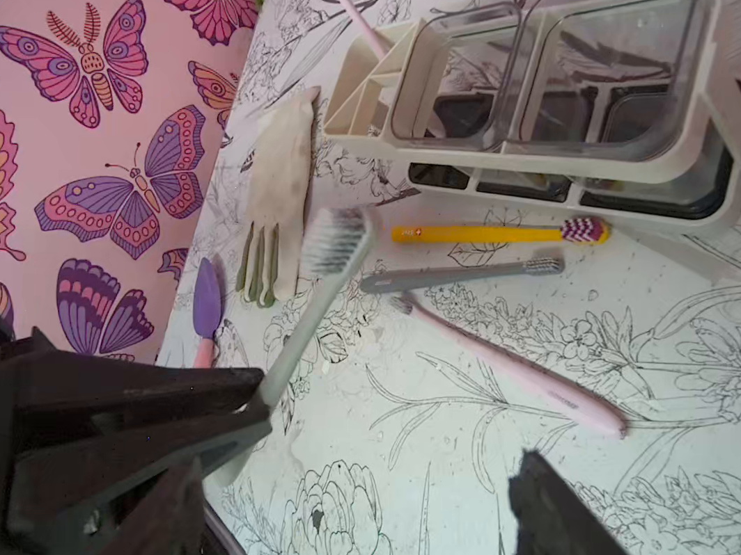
> Along the approach direction, how far must the gripper still advance to reach the holder at pixel (531, 149)?
Around 16.0 cm forward.
> Based on this wrist cam shot, is the holder at pixel (531, 149) left of where the TCP is now? Yes or no?
no
> As seen by the hand camera, should the hand move up or down to line up on the holder at pixel (531, 149)?
Camera frame says up.
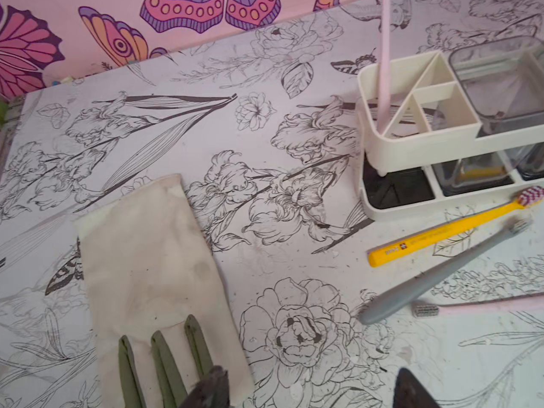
> Along the approach direction, how far must the gripper still advance to reach the upright pink brush at pixel (384, 58)?
Around 19.3 cm forward.
> Based on this wrist cam shot, is the upright pink brush at pixel (384, 58) left of where the TCP is now? Yes or no?
no
> As seen by the hand camera, should the hand move up or down to line up on the upright pink brush at pixel (384, 58)?
Camera frame says up.
